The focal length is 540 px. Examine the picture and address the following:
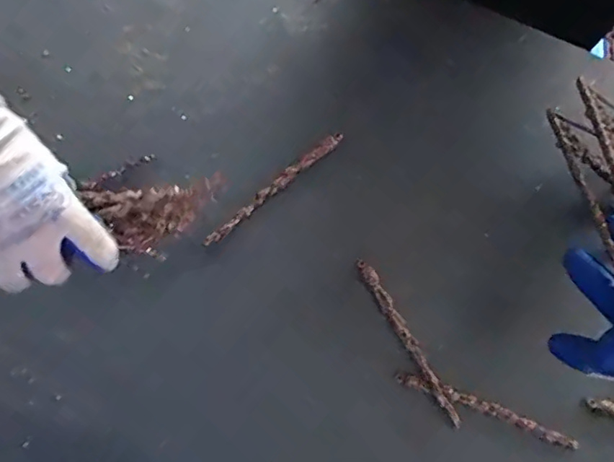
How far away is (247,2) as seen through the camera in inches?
19.97

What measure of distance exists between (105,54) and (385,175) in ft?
0.944

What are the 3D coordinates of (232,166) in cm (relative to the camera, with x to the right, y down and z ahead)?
(-6.9, -6.0, 50.2)

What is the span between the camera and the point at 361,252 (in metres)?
0.517

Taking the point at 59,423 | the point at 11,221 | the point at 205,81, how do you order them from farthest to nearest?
the point at 205,81 → the point at 59,423 → the point at 11,221

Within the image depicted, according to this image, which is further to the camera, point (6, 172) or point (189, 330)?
point (189, 330)

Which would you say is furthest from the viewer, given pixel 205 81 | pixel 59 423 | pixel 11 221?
pixel 205 81

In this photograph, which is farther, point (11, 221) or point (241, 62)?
point (241, 62)

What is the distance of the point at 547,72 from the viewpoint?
0.526m

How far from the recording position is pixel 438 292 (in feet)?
1.625

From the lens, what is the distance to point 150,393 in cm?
45.8

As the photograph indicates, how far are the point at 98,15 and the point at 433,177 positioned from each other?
1.167 ft

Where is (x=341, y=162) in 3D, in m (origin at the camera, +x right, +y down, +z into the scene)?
(0.034, -0.067, 0.534)

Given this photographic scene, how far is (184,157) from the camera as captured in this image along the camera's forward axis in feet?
1.588

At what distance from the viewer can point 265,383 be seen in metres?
0.474

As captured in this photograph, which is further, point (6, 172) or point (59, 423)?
point (59, 423)

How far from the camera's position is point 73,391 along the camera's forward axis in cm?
44.8

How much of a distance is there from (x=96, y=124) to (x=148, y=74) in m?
0.066

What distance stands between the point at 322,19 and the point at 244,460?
16.03 inches

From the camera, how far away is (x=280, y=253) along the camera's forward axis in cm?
50.7

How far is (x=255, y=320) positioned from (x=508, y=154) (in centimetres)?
28.9

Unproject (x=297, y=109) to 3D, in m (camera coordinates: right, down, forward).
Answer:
(-0.009, -0.118, 0.526)

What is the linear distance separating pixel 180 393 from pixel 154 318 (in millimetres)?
68
